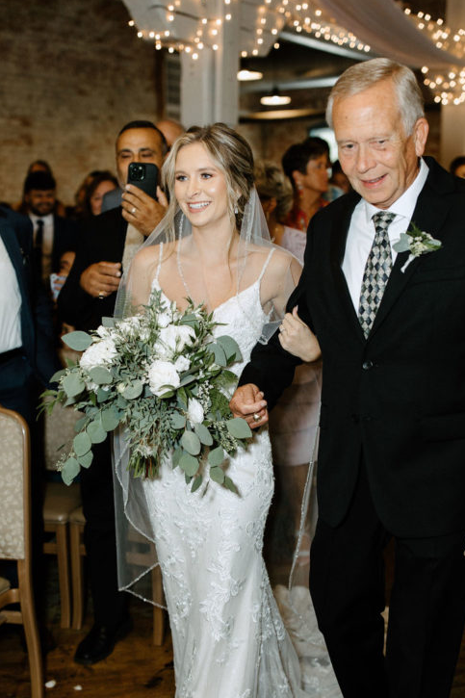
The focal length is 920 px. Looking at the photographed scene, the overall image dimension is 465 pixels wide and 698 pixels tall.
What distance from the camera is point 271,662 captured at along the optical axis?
2782 millimetres

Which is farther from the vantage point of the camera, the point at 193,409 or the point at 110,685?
the point at 110,685

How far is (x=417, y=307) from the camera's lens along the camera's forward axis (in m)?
2.16

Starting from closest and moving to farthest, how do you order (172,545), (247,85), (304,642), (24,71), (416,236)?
(416,236) → (172,545) → (304,642) → (24,71) → (247,85)

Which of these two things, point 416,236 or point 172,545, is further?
point 172,545

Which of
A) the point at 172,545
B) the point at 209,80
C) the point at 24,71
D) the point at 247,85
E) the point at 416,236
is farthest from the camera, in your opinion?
the point at 247,85

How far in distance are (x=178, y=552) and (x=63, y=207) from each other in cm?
705

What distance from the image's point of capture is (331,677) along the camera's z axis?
10.1 feet

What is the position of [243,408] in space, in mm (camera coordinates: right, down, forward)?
(28, 159, 2437)

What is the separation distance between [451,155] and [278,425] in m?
7.09

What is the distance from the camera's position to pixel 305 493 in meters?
2.94

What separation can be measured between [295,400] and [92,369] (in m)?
0.90

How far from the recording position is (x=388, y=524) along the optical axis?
224cm

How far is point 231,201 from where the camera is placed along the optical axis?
271 cm

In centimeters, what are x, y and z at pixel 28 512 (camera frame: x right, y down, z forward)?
(-67, 54, 297)

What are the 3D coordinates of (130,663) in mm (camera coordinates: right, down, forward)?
(-391, 1206, 3457)

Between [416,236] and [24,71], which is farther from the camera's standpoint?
[24,71]

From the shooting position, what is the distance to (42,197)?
22.5ft

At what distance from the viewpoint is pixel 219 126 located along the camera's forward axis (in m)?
2.70

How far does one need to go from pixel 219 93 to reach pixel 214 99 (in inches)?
2.5

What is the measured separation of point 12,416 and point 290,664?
3.93 ft

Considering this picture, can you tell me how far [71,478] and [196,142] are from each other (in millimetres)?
1017

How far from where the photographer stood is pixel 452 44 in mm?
8485
